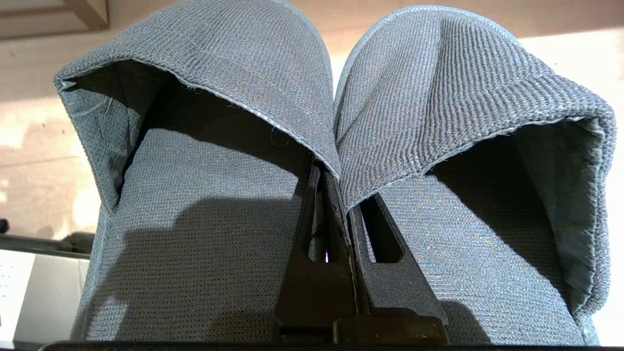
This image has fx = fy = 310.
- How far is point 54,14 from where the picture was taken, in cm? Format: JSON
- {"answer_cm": 56.2}
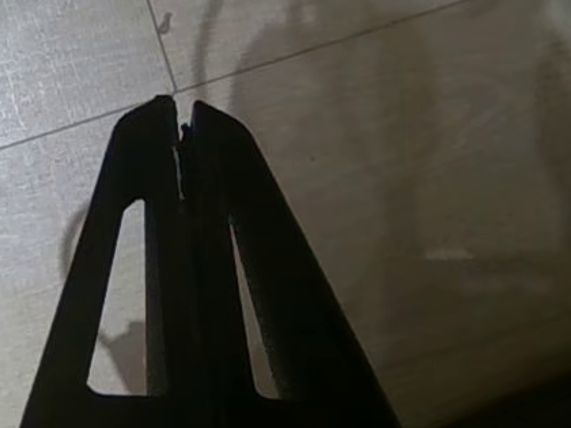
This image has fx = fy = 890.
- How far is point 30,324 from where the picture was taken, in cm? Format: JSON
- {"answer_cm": 49.7}
